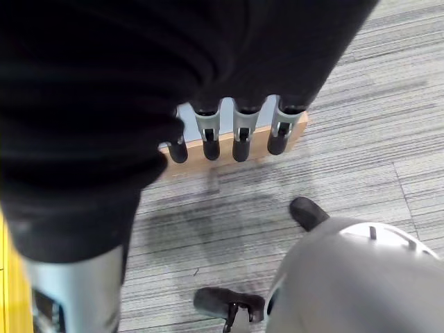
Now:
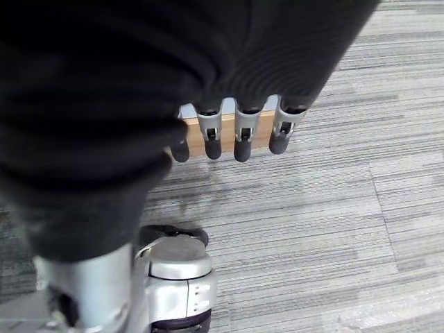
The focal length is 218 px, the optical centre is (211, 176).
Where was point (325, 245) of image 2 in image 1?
hidden
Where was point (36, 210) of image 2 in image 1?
on the gripper
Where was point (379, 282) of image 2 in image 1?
hidden
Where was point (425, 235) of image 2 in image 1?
out of view
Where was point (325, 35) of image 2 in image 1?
on the gripper
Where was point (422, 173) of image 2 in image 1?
out of view
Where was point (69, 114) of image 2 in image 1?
on the gripper
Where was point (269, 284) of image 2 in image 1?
hidden
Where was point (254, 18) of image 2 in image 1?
on the gripper
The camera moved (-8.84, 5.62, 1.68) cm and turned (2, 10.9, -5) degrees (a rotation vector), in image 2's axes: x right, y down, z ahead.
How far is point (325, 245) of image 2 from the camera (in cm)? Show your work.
In image 1: hidden, so can't triangulate
Depth by eye ≈ 54.9 cm
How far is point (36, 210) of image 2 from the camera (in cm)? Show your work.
In image 1: it moves with the camera, so can't triangulate
Depth by eye ≈ 6.2 cm
